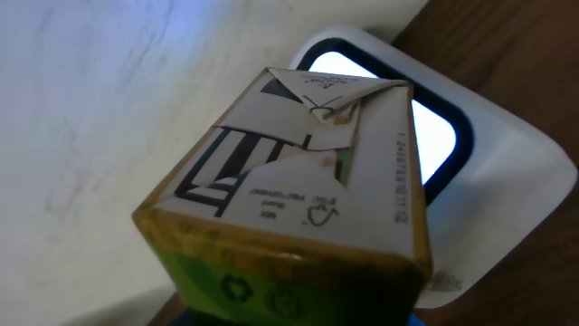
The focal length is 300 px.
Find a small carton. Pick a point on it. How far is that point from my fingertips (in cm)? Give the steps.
Where the fingertips would meet: pixel (288, 267), depth ≈ 9.5 cm
Small carton: pixel (280, 221), depth ≈ 5.1 cm
Forward = object depth − fingertip depth = 5.1 − 9.5 = -4.4 cm
Right of the fingertips ≈ -0.1 cm
Down from the fingertips ≈ -2.4 cm
Distance = √(forward² + right² + down²) = √((-4.4)² + (-0.1)² + (-2.4)²) = 5.0 cm
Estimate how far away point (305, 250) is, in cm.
4.7
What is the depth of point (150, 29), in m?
0.152
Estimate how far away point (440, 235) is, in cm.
11.6
